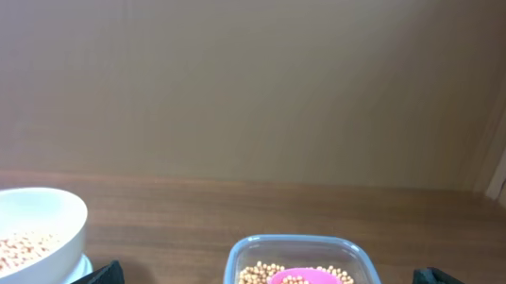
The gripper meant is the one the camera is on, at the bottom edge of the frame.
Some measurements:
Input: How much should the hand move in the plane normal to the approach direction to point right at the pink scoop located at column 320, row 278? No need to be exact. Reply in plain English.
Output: The sideways and vertical offset from the gripper's axis to the pink scoop located at column 320, row 278 is 54 millimeters right and 188 millimeters down.
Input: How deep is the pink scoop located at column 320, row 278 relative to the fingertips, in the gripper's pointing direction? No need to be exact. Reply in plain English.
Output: The gripper's remaining advance to be level with the pink scoop is 195 millimeters.
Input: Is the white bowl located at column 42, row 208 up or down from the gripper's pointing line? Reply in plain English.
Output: To aim directly at the white bowl located at column 42, row 208, the end effector must shift, in its own frame, down.
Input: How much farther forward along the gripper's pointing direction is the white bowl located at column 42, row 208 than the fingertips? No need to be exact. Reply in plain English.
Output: The forward distance from the fingertips along the gripper's pointing direction to the white bowl is 247 millimeters.
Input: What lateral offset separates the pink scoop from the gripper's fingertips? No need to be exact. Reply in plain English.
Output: The left/right displacement of the pink scoop relative to the tool tip is 54 millimeters right.
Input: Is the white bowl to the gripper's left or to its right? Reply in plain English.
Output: Relative to my fingers, the white bowl is on my left.
